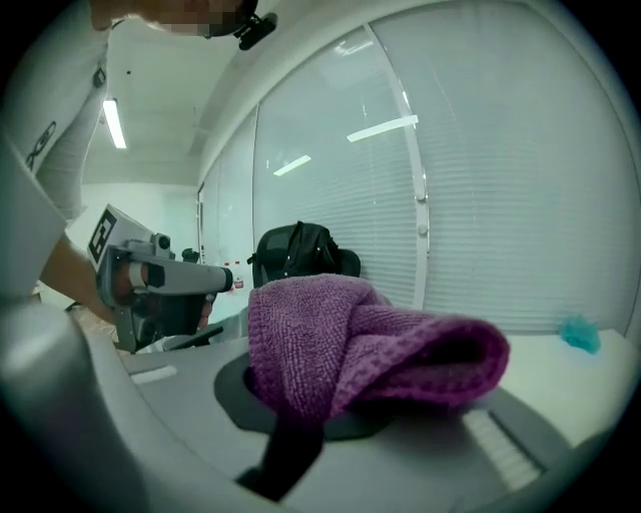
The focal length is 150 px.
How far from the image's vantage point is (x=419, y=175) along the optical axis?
1.382 feet

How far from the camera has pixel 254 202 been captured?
44.86 inches

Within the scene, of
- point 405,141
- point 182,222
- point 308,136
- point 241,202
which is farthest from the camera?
point 182,222

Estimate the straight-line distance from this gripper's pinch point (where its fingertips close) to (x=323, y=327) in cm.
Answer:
3.6

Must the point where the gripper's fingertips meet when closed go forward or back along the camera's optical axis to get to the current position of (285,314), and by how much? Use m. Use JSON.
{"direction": "back", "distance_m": 0.027}

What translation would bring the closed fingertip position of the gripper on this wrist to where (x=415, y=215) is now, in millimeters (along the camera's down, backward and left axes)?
(-177, -362, -351)

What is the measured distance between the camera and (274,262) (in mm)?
666

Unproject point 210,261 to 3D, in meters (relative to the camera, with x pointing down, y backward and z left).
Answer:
(0.172, -2.336, 1.867)

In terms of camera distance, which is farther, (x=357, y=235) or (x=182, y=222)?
(x=182, y=222)

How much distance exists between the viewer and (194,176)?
10.014 feet

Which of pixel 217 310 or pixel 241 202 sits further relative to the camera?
pixel 241 202

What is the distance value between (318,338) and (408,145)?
0.66m

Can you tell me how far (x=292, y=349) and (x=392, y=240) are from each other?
55.7cm

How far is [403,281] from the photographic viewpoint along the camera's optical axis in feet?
1.69

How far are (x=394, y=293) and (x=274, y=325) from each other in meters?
0.58

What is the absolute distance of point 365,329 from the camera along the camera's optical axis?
0.08 meters

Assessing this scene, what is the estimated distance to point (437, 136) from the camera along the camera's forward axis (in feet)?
1.20

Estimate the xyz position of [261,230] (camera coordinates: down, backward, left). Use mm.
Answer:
(-153, -1095, 416)

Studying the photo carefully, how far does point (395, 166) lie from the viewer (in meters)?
0.49

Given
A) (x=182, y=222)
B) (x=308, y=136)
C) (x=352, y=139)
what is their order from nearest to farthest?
(x=352, y=139), (x=308, y=136), (x=182, y=222)

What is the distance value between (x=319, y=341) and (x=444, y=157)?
2.070 feet

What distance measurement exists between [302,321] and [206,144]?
13.996 ft

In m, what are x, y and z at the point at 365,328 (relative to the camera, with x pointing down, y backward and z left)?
(0.044, -0.079, -0.028)

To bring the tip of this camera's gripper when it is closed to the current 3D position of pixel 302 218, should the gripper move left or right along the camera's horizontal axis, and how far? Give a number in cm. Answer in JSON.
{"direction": "left", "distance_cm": 7.0}

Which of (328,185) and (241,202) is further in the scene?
(241,202)

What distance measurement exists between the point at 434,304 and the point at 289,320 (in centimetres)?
57.5

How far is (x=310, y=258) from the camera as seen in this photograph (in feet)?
1.84
